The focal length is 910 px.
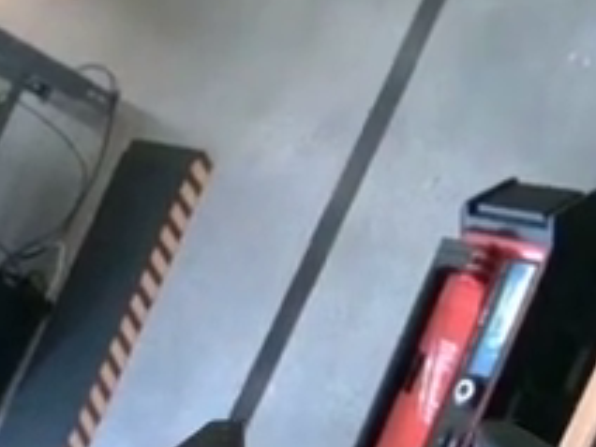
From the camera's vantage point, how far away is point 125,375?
2.429 meters

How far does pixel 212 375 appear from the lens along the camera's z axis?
213.5cm

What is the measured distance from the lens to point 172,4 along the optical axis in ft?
10.264

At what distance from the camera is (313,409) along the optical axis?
1.840 meters

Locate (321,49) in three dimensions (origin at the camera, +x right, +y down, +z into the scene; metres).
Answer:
(0.059, -0.435, 2.350)

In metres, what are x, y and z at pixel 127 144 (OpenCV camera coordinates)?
(-0.547, -0.247, 2.957)

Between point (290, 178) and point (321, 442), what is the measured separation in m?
0.697

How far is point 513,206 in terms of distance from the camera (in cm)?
109.1

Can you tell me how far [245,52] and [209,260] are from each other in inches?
25.57

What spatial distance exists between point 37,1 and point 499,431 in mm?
4382

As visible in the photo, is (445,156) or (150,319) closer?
(445,156)

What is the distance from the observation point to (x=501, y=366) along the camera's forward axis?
102.0 centimetres

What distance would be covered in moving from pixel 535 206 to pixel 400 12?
3.881 feet

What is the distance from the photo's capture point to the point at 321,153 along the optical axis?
2.168 m

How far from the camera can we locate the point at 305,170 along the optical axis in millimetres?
2191

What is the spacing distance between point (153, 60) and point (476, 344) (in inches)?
87.62

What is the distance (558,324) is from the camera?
1063mm

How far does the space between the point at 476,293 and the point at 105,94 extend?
2.337 m

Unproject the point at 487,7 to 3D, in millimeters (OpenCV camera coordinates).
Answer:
(394, -446, 1946)
